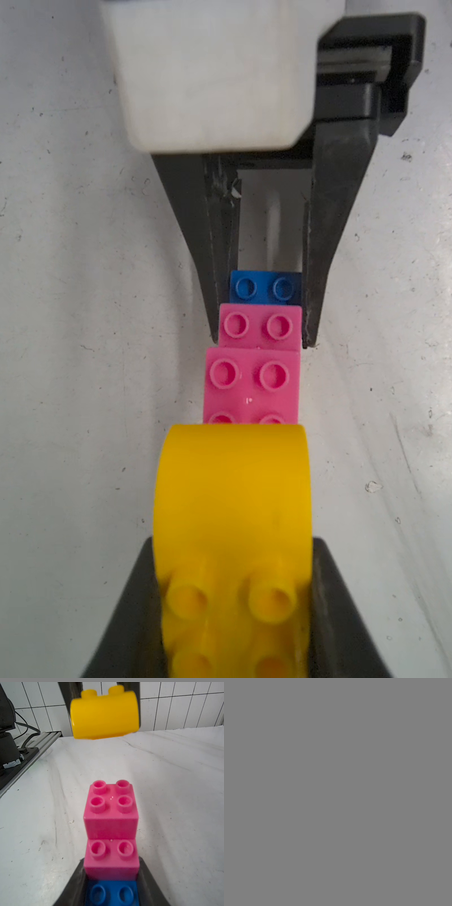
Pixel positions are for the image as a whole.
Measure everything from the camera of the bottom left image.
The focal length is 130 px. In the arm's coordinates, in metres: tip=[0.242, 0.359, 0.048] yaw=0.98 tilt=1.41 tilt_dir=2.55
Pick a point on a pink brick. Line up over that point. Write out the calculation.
Pink brick: at (111, 856)
Spot straight below the gripper: (111, 865)
Error right in the image ≈ -0.001 m
Error up in the image ≈ -0.008 m (measured parallel to the ground, though from here the point appears above the landing spot)
Image right, in the arm's axes = (cos(yaw), sin(yaw)) = (cos(0.98), sin(0.98)) = (0.557, 0.830)
Image up, in the arm's axes = (-sin(yaw), cos(yaw)) = (-0.830, 0.557)
Move = error right · image right + error up · image up = -0.001 · (0.557, 0.830) + (-0.008) · (-0.830, 0.557) = (0.006, -0.005) m
Target = tip + move = (0.242, 0.359) + (0.006, -0.005) = (0.248, 0.354) m
Length of the move = √(0.006² + (-0.005)²) = 0.008 m
Already lined up (within 0.02 m)? 0.008 < 0.02, so yes
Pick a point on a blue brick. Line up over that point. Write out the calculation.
Blue brick: at (111, 893)
Spot straight below the gripper: (111, 865)
Error right in the image ≈ 0.000 m
Error up in the image ≈ -0.019 m
Image right, in the arm's axes = (cos(yaw), sin(yaw)) = (cos(0.98), sin(0.98)) = (0.557, 0.830)
Image up, in the arm's axes = (-sin(yaw), cos(yaw)) = (-0.830, 0.557)
Move = error right · image right + error up · image up = 0.000 · (0.557, 0.830) + (-0.019) · (-0.830, 0.557) = (0.016, -0.011) m
Target = tip + move = (0.242, 0.359) + (0.016, -0.011) = (0.258, 0.348) m
Length of the move = √(0.016² + (-0.011)²) = 0.019 m
Already lined up (within 0.02 m)? 0.019 < 0.02, so yes
